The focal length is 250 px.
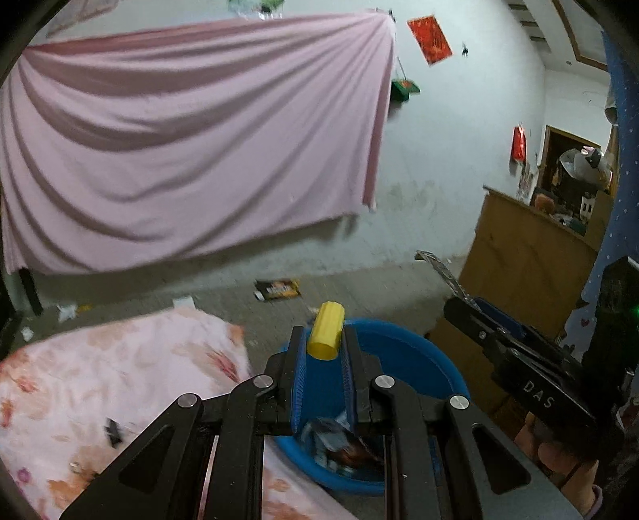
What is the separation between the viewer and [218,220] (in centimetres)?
88.4

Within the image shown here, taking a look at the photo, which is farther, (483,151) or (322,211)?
(483,151)

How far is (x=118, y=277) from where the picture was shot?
83.6cm

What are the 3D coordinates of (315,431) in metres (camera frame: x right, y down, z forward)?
(-0.008, 0.330, 0.398)

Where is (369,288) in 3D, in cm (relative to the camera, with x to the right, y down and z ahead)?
(27.5, 15.3, 133.6)

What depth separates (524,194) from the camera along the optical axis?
7.336 feet

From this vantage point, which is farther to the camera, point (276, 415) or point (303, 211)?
point (303, 211)

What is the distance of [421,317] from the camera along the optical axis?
46.25 inches

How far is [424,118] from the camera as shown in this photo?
1.181 m

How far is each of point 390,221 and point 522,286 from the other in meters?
0.968

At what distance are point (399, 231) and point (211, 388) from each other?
4.819ft

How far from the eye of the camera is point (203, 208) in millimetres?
848

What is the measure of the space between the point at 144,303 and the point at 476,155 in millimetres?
2338

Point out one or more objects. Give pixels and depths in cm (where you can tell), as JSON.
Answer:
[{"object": "wooden cabinet", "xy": [522, 265], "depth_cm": 51.2}, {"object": "wrapper", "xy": [278, 289], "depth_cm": 118.7}, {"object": "pink floral sheet", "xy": [97, 378]}, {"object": "black binder clip", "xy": [114, 431]}, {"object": "small yellow cylinder", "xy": [328, 332], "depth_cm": 11.7}, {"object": "blue basin", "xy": [417, 362], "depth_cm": 34.0}]

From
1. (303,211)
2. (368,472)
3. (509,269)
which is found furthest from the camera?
(303,211)

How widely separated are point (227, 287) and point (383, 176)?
985 millimetres

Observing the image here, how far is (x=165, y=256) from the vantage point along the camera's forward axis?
32.32 inches

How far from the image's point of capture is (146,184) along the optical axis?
71.0 centimetres
